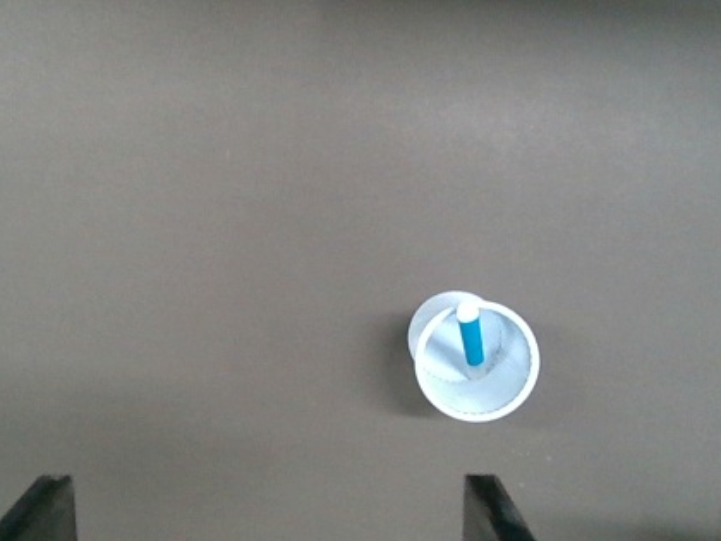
### distance camera the cup @ (500,383)
Answer in a sentence.
Its depth is about 21.6 inches.

### In this picture, how far from the camera is the spot at (313,310)? Answer in a sentence.
The camera is 23.2 inches from the spot at (313,310).

### Please determine how far apart the spot at (653,129) and the cup @ (500,383) are. Tell me briefly.
roughly 10.0 inches

### Calculate the distance from the spot at (242,512) to the spot at (714,473). Tell me briefly.
Just about 16.7 inches.

